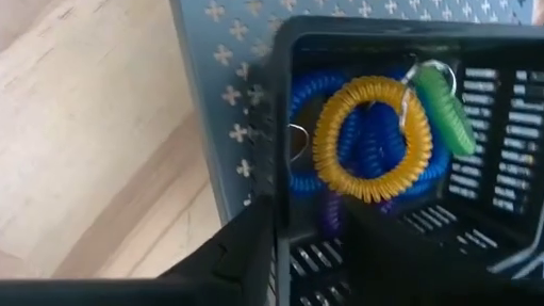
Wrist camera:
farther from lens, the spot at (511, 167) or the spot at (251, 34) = The spot at (511, 167).
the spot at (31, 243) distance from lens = 24.1 cm.
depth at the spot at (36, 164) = 23.1 cm.
